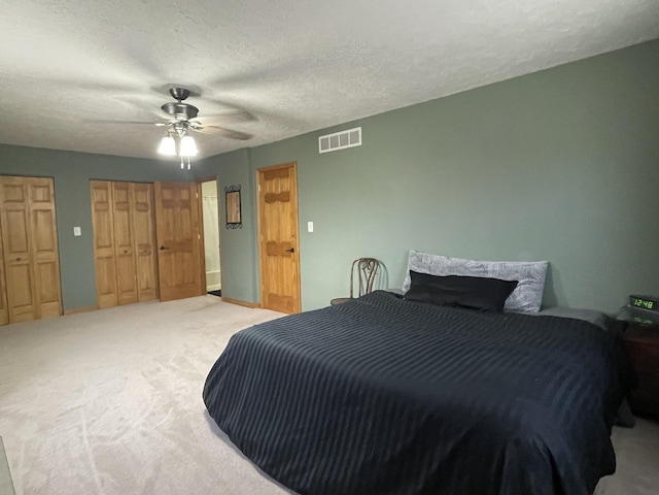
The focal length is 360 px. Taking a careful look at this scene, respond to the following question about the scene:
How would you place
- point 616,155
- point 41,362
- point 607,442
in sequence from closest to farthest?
point 607,442
point 616,155
point 41,362

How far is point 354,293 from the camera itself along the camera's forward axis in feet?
13.6

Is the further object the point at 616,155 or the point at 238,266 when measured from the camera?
the point at 238,266

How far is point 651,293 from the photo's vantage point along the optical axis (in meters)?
2.43

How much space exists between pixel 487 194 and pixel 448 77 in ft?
3.31

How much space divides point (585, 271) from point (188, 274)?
5636 millimetres

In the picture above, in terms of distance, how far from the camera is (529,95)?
9.20 feet

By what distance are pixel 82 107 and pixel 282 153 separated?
224cm

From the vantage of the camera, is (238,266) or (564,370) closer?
(564,370)

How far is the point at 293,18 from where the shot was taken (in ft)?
6.32

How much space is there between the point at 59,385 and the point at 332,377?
256 centimetres

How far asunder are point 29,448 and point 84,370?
3.73ft

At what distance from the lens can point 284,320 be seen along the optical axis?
2477 mm

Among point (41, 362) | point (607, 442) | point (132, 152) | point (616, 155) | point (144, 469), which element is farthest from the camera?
point (132, 152)

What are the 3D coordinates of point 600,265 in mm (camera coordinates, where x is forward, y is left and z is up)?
(2582, -1960, -130)

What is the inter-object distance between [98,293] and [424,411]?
5.65 meters

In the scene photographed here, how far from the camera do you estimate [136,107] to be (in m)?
3.23

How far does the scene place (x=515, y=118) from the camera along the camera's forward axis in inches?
113

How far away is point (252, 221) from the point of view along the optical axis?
526 centimetres

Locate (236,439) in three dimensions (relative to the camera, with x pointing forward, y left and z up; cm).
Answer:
(204, 53, -109)

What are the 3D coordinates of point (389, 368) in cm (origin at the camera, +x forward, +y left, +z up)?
(162, -27, -55)

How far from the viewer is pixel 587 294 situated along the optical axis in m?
2.65

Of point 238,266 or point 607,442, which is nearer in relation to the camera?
point 607,442
